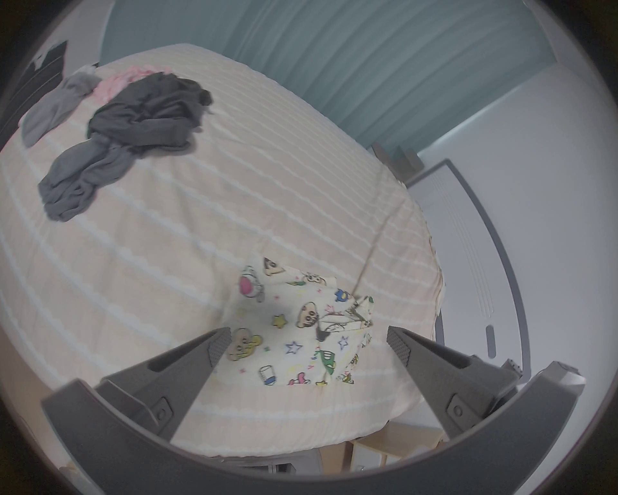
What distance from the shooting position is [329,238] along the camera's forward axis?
43.6 centimetres

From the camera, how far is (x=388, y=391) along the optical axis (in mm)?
348

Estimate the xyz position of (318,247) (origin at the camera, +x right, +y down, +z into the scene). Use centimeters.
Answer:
(2.4, 0.0, 39.9)

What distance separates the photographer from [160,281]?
190mm

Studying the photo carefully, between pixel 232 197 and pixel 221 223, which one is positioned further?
pixel 232 197

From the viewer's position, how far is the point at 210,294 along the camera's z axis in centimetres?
22.7

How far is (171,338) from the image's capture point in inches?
6.70

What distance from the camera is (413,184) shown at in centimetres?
119.3

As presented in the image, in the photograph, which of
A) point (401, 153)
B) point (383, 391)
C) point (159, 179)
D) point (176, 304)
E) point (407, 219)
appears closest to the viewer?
point (176, 304)

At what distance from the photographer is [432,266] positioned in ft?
2.033

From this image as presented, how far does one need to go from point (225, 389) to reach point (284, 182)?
450mm

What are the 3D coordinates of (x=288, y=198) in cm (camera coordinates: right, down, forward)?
(-4.9, -12.0, 40.3)

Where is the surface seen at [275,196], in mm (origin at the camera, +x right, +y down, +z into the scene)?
(-79, -119, 380)

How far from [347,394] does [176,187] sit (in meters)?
0.541

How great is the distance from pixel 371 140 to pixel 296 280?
1.572 m

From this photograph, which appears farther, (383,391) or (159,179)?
(383,391)

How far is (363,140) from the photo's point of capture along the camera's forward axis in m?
1.321

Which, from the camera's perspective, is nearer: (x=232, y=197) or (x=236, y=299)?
(x=236, y=299)

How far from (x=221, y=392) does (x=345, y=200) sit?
59.8cm

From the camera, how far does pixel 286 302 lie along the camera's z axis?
0.251m

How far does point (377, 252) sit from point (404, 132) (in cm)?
138.4

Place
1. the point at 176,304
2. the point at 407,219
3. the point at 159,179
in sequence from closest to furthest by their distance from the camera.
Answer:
the point at 176,304
the point at 159,179
the point at 407,219

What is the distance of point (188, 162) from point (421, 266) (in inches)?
31.61
